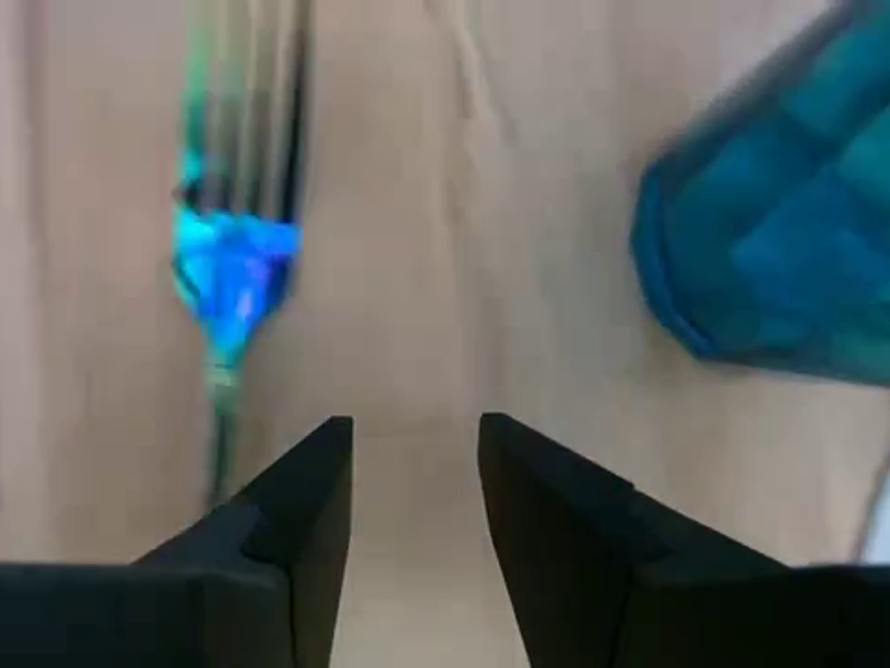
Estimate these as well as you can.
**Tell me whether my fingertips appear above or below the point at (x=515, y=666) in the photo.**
above

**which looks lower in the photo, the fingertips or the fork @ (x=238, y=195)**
the fingertips

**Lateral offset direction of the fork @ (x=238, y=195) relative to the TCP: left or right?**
left

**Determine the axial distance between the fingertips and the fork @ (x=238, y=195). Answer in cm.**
3.0cm

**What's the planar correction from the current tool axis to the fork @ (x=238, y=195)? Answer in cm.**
left 3.7cm and up 4.1cm

